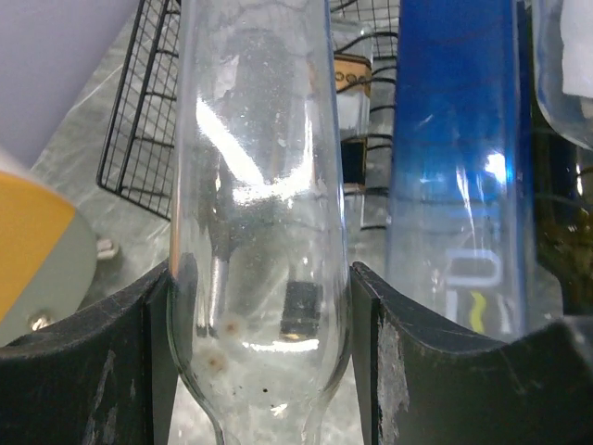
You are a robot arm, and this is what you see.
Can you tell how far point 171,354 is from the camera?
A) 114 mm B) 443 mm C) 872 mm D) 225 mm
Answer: A
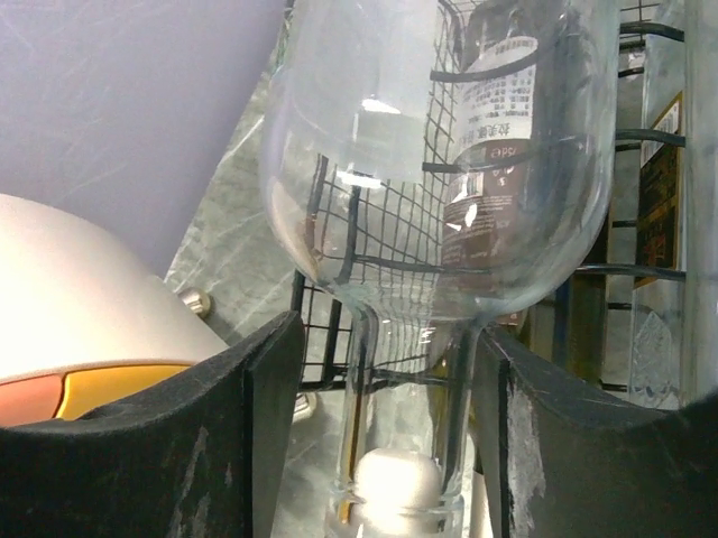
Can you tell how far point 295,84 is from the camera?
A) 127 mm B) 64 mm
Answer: A
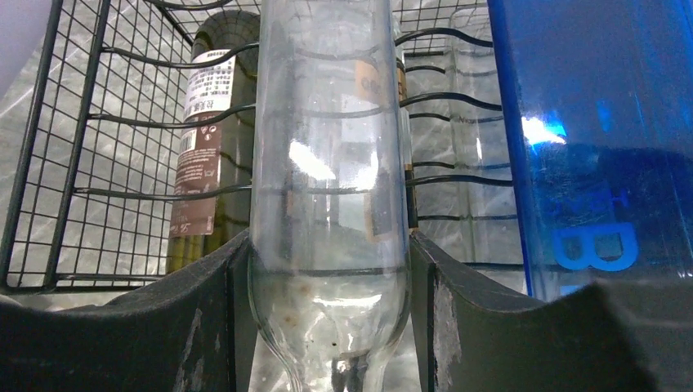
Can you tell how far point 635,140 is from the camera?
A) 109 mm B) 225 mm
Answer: A
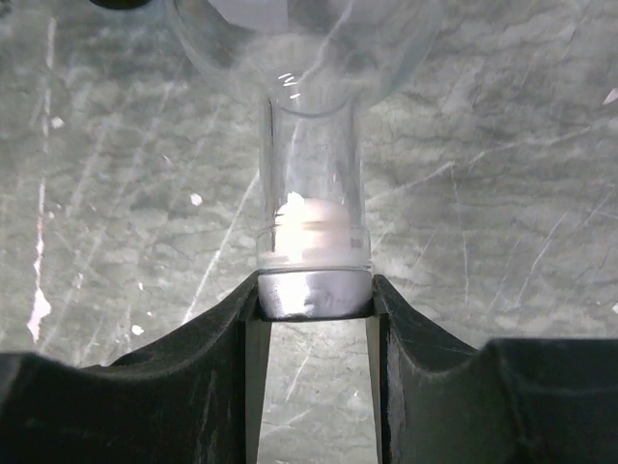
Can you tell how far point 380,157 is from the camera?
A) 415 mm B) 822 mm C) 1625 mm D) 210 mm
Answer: D
